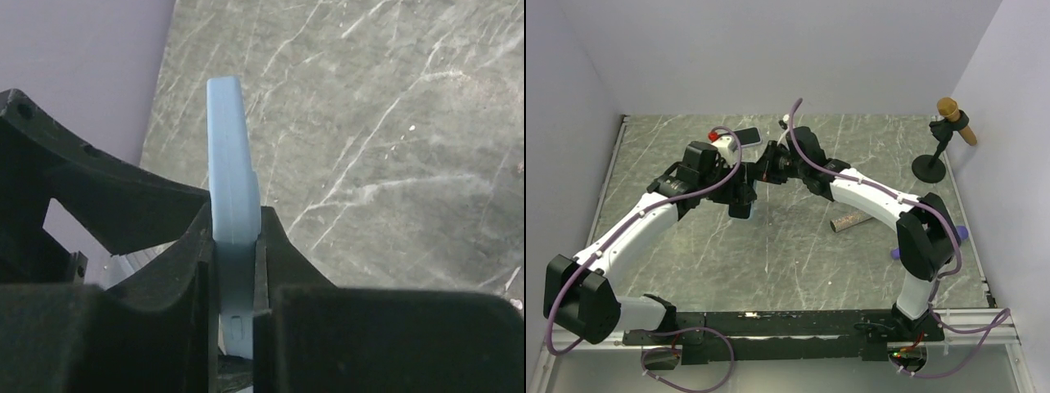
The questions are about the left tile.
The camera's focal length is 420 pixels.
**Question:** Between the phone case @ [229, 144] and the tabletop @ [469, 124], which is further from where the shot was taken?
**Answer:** the tabletop

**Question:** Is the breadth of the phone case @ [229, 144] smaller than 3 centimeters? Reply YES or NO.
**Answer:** YES

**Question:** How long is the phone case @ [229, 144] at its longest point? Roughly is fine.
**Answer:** 9 centimeters

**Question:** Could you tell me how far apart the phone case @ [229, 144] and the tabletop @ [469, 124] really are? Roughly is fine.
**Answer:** 21 centimeters

